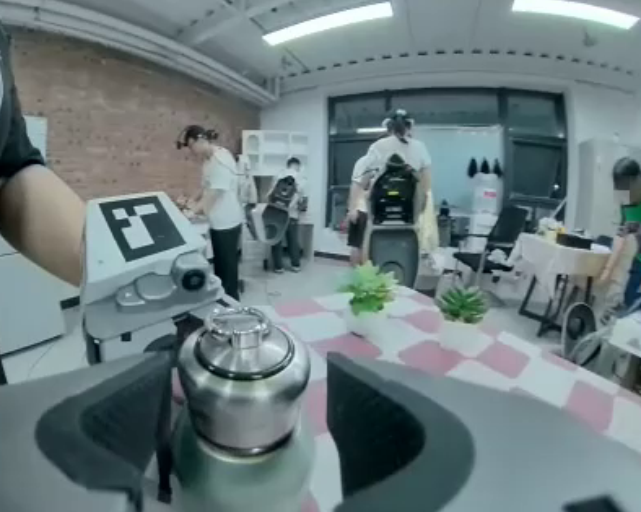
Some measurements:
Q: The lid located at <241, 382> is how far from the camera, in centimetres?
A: 7.5 centimetres
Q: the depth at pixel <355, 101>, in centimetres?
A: 359.2 centimetres
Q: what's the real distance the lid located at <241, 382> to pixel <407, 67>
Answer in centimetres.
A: 399.0 centimetres
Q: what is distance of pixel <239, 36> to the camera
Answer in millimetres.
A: 2093 millimetres
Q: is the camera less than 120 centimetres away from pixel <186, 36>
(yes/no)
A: No
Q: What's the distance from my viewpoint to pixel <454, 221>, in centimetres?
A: 356.5 centimetres
